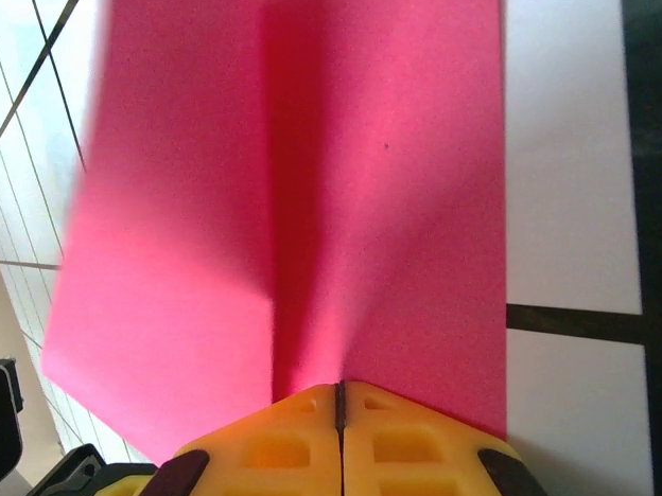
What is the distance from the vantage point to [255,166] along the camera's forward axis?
99 millimetres

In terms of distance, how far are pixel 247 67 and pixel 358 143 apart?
3.6 cm

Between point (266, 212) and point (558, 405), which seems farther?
point (266, 212)

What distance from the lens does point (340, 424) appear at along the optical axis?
0.071m

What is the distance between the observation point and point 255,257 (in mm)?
108

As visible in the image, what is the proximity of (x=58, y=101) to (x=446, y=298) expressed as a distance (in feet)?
0.638

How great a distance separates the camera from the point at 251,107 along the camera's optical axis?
0.095m

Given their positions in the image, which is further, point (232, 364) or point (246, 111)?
point (232, 364)

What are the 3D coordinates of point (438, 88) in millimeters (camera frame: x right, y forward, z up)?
(16, 61, 23)

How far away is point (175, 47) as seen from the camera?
0.111 meters

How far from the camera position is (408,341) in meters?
0.077

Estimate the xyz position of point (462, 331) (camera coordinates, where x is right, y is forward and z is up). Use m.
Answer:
(0.021, 0.068, -0.014)

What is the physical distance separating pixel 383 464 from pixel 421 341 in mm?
23

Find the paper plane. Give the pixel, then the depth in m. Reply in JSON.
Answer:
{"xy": [312, 184], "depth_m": 0.087}

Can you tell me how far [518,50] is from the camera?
5.2 cm

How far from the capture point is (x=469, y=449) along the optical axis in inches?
2.45

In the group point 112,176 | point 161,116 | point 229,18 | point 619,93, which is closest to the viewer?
point 619,93
